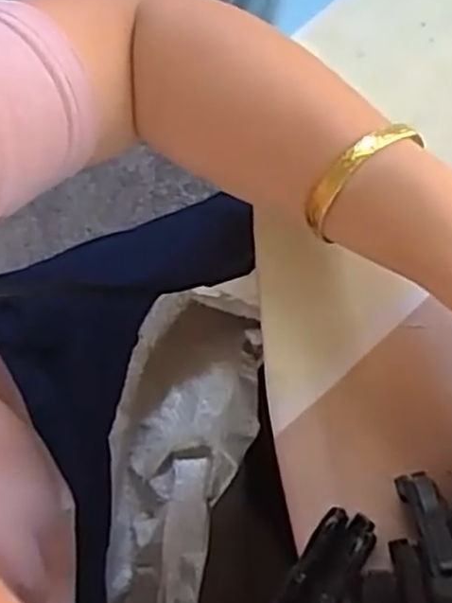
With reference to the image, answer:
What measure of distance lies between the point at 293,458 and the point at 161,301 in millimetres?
240

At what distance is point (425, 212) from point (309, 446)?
0.116 metres

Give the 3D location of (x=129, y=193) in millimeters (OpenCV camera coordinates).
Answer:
(-171, -191, 1242)

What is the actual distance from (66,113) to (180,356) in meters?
0.300

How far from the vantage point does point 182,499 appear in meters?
0.528

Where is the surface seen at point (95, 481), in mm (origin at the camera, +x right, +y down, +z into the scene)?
(-95, 125, 539)

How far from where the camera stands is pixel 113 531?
557mm

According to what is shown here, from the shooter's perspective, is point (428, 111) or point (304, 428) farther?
point (428, 111)

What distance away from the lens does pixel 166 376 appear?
566 millimetres

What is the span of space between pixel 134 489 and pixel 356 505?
11.00 inches

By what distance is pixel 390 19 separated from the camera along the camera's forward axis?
35.7cm

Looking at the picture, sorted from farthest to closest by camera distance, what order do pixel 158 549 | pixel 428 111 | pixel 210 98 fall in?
1. pixel 158 549
2. pixel 428 111
3. pixel 210 98

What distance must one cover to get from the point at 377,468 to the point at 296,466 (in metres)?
0.033

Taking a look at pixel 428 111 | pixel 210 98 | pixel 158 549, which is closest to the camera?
pixel 210 98

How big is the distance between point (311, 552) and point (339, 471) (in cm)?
3.4

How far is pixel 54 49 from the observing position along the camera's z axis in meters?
0.302

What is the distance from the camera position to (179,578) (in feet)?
1.654

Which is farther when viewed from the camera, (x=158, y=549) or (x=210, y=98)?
(x=158, y=549)

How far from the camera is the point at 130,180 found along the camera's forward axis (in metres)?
1.232

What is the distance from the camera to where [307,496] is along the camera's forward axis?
312 mm

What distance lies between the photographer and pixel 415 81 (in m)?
0.353

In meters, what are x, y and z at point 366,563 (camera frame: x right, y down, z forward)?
(0.052, 0.096, 0.292)
